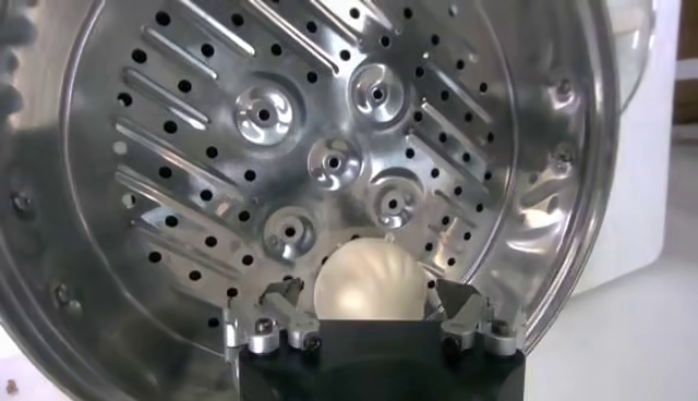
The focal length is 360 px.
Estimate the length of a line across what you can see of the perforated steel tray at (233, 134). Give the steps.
Actual size ≈ 29.5 cm
Edges: (7, 199), (605, 199)
Size in the image = 605 - 7 = 598 px
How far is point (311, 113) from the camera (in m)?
0.21
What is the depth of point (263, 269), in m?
0.23
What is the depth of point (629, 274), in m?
0.56
